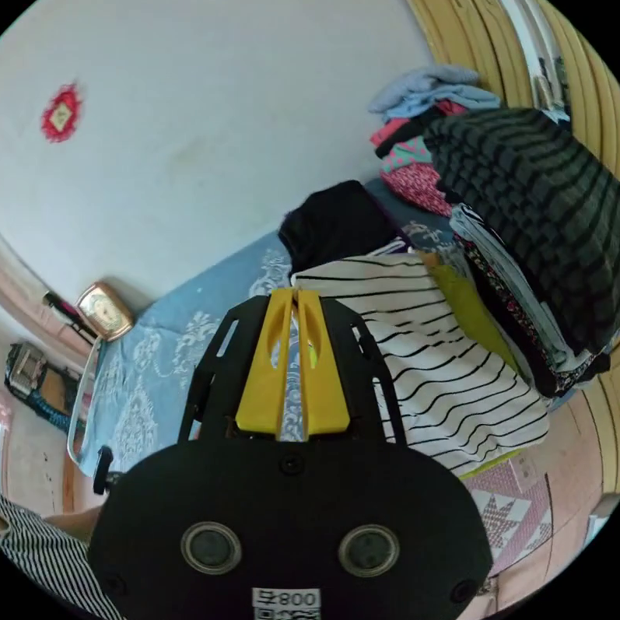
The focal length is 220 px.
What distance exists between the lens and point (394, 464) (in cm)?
4.8

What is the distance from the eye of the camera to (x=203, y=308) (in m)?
1.15

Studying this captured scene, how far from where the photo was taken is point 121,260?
117.9 centimetres

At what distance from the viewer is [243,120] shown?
814 millimetres

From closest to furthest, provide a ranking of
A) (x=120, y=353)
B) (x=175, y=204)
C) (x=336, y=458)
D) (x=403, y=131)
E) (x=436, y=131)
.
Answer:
(x=336, y=458) < (x=436, y=131) < (x=403, y=131) < (x=175, y=204) < (x=120, y=353)

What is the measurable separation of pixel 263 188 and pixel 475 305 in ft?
3.80

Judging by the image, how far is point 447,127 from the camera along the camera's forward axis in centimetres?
27.1

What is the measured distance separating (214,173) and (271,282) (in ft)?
2.29

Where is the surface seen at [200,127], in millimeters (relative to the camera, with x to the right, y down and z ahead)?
(-540, -916, 779)

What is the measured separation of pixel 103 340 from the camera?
57.73 inches

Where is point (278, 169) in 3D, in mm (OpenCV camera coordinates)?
(-162, -774, 1048)

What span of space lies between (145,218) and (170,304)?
0.61 metres

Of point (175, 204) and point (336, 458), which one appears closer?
point (336, 458)

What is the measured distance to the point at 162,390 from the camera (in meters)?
0.92

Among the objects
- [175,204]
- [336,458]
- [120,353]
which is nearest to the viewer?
[336,458]

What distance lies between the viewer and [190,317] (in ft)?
3.78

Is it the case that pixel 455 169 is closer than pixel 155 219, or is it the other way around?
pixel 455 169

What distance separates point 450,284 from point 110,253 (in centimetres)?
189.8

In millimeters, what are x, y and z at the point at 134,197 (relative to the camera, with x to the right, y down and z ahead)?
(-1023, -656, 920)

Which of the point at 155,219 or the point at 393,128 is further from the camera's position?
the point at 155,219

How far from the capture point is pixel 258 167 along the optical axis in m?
1.01

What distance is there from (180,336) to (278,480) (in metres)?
1.27

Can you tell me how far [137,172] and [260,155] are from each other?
0.72 m
